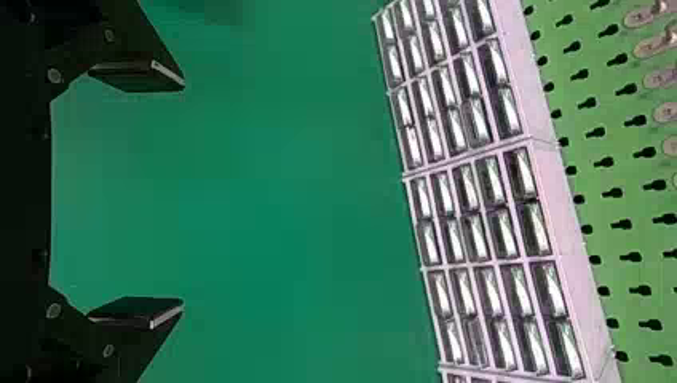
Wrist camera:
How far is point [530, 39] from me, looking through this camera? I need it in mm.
roughly 613mm
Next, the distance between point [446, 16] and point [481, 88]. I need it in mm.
roughly 143mm
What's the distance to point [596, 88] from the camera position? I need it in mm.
roughly 544mm
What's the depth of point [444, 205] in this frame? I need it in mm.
roughly 569mm
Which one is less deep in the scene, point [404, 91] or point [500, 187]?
point [500, 187]
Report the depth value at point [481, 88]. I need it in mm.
roughly 526mm
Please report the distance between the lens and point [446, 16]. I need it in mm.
roughly 566mm
